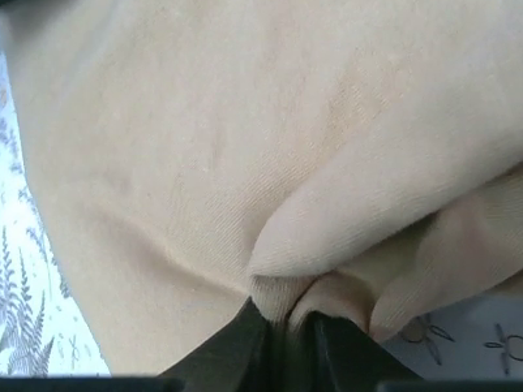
Lining my fingers up with the tan cloth at (x=277, y=97) takes a sideways move of 0.4 centimetres to the left.
The tan cloth at (x=277, y=97) is at a depth of 13.3 centimetres.
